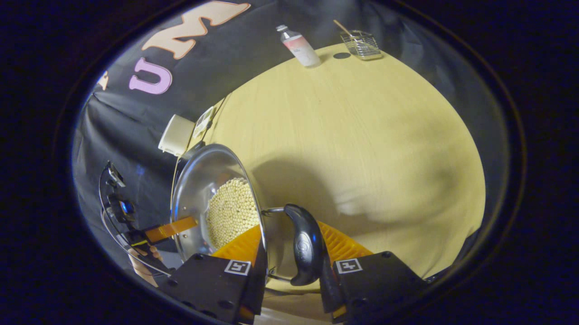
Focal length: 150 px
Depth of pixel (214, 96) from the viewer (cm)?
about 56.6 centimeters
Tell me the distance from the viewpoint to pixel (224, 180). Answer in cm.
about 24.4 centimeters
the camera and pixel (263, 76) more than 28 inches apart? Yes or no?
no
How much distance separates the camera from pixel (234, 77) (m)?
about 0.478 meters
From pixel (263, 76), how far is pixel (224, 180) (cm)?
about 47.6 centimeters
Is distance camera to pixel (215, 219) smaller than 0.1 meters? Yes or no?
no
